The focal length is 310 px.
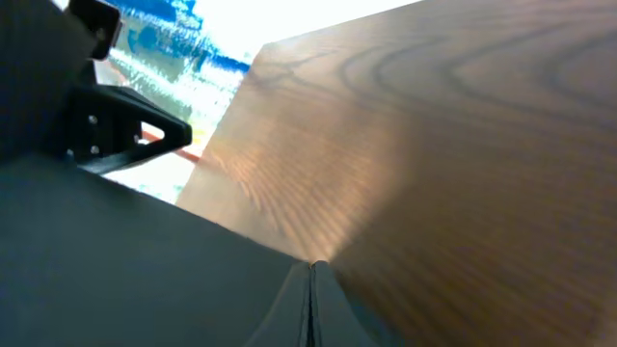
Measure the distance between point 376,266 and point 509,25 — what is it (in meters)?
0.242

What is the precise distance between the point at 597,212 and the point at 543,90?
0.097 meters

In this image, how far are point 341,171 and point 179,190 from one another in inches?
29.32

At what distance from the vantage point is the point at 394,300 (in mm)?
249

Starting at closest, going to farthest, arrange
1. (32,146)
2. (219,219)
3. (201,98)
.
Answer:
(32,146)
(219,219)
(201,98)

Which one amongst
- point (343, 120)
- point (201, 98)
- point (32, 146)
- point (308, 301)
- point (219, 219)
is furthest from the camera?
point (201, 98)

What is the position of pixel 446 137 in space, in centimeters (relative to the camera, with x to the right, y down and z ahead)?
(12.5, -3.0, 27.5)

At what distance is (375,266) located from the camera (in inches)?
10.94

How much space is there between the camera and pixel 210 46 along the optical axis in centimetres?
89.8

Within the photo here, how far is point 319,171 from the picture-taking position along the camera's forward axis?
40.9cm

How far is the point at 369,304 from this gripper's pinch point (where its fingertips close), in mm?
196

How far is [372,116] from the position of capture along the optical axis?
0.370 m

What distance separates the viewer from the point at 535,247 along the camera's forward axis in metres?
0.190

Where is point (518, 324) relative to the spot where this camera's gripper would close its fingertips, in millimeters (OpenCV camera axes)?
(125, 55, 87)

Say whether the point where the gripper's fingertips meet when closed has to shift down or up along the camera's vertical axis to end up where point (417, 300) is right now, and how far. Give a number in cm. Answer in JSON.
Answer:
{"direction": "down", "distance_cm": 6.2}

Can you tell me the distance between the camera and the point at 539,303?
0.583 ft

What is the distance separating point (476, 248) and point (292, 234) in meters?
0.226

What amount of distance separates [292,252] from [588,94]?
1.007 ft

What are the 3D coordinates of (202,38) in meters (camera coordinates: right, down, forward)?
(-0.291, -0.379, 0.883)

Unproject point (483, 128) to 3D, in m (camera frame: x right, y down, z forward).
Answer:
(0.143, -0.035, 0.251)

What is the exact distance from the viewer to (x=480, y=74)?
0.274 meters

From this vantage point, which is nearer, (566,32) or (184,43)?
(566,32)

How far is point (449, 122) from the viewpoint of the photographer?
0.913 ft

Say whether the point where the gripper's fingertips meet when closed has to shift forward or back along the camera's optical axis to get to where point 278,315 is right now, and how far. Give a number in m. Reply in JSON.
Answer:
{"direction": "back", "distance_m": 0.030}

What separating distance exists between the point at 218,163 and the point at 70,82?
559 mm

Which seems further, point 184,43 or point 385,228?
point 184,43
